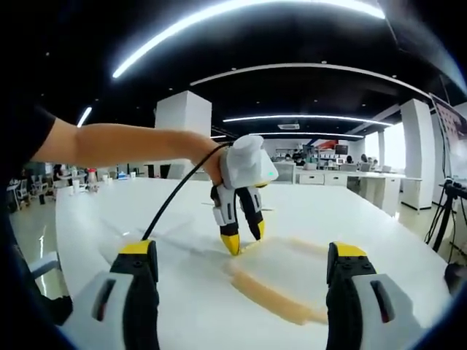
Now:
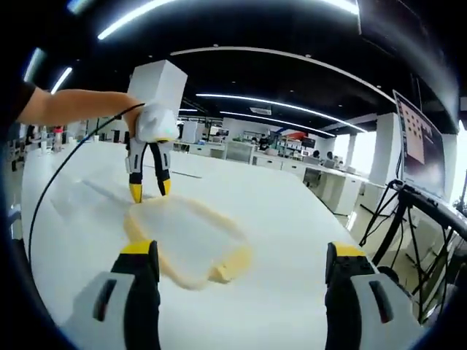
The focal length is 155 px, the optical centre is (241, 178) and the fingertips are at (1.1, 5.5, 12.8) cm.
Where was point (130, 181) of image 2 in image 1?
[223, 233]
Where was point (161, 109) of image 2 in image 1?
[258, 151]
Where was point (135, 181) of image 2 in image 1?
[231, 233]
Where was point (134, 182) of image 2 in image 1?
[230, 234]
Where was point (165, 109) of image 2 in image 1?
[259, 150]
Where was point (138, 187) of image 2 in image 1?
[235, 238]
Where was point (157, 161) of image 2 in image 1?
[248, 204]
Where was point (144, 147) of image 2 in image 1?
[234, 193]
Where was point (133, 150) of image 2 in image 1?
[224, 199]
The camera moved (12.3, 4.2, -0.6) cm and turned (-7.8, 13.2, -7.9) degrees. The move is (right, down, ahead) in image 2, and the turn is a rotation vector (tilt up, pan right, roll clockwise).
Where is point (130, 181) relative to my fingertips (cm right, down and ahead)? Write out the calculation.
In image 1: (223, 233)
Lens distortion: too large to triangulate
Depth ≈ 24.1 cm
Right of the camera ≈ -21.5 cm
Down from the camera ≈ 0.7 cm
From the fingertips = (right, down, depth) - fingertips = (-21.5, 0.7, 24.1) - (1.1, 5.5, 12.8) = (-22.6, -4.8, 11.3) cm
Is that point where the fingertips would close? no
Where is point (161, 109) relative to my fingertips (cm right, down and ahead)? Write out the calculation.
In image 1: (258, 151)
Lens distortion: too large to triangulate
Depth ≈ 21.6 cm
Right of the camera ≈ -13.5 cm
Down from the camera ≈ -11.5 cm
From the fingertips = (right, down, depth) - fingertips = (-13.5, -11.5, 21.6) - (1.1, 5.5, 12.8) = (-14.6, -17.0, 8.8) cm
Is that point where the fingertips would close? no
